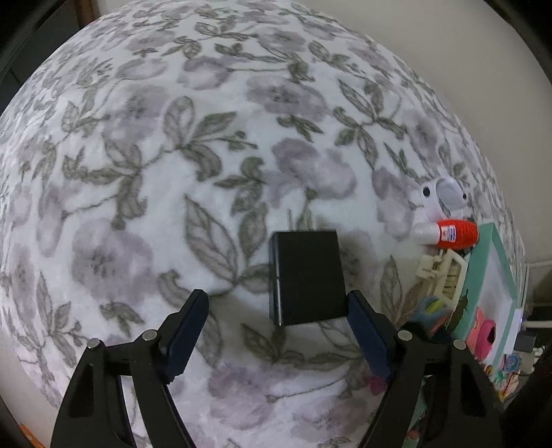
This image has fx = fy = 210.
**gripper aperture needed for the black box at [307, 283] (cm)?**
4.1 centimeters

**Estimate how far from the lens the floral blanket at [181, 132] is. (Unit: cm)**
13.4 centimeters

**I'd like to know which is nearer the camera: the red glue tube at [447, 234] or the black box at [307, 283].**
The black box

